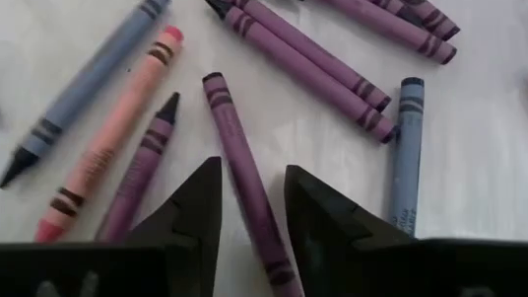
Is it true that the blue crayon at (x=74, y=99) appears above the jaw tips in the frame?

Yes

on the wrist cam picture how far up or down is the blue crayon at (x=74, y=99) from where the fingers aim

2.4 cm up

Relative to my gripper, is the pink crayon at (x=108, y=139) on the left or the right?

Left

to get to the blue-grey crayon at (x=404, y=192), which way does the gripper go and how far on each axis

5.4 cm to the right, 0.5 cm down, 0.1 cm back

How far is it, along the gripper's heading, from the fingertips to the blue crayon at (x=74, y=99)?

1.2 cm

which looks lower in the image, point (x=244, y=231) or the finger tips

Point (x=244, y=231)

